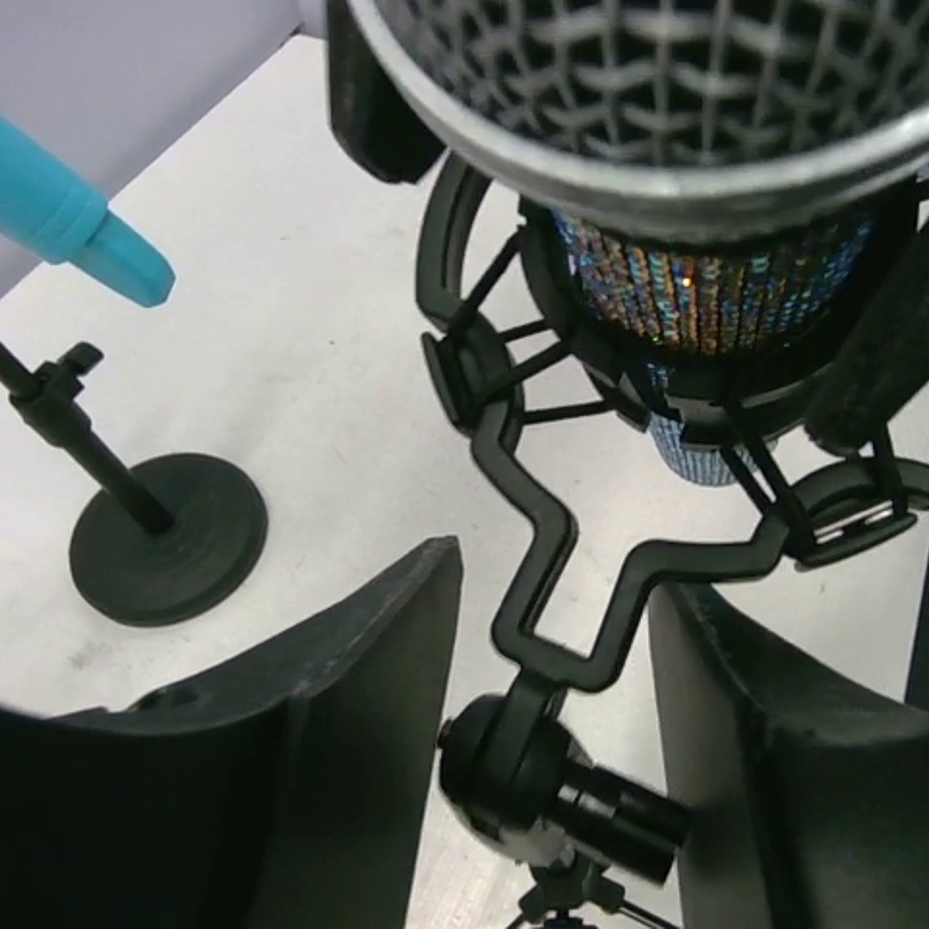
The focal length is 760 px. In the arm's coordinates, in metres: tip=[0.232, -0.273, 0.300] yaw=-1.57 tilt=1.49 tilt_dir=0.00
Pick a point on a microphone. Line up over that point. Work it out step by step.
Microphone: at (715, 159)
Where the gripper would land: (549, 560)
Offset right in the picture ≈ 0.018 m
Offset up in the picture ≈ -0.009 m (as if seen from straight overhead; perspective puts the point's pixel above the landing spot)
Picture right, in the arm's axes = (cos(yaw), sin(yaw)) = (cos(-1.57), sin(-1.57)) = (0.001, -1.000)
Picture up, in the arm's axes = (-sin(yaw), cos(yaw)) = (1.000, 0.001)
Move = offset right × picture right + offset up × picture up = 0.018 × (0.001, -1.000) + (-0.009) × (1.000, 0.001) = (-0.009, -0.018) m
New position = tip + move = (0.232, -0.273) + (-0.009, -0.018) = (0.223, -0.291) m
Distance to move = √((-0.009)² + (-0.018)²) = 0.02012 m
Lined up already (within 0.02 m)? 0.02012 ≥ 0.02, so no
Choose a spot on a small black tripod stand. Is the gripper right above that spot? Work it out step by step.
Small black tripod stand: at (167, 540)
Where the gripper would land: (549, 560)
Offset right in the picture ≈ -0.242 m
Offset up in the picture ≈ 0.149 m
Picture right, in the arm's axes = (cos(yaw), sin(yaw)) = (cos(-1.57), sin(-1.57)) = (0.001, -1.000)
Picture up, in the arm's axes = (-sin(yaw), cos(yaw)) = (1.000, 0.001)
Move = offset right × picture right + offset up × picture up = -0.242 × (0.001, -1.000) + 0.149 × (1.000, 0.001) = (0.149, 0.242) m
New position = tip + move = (0.232, -0.273) + (0.149, 0.242) = (0.381, -0.031) m
Distance to move = √(0.149² + 0.242²) = 0.284 m
Lined up (within 0.02 m)? 0.284 ≥ 0.02, so no
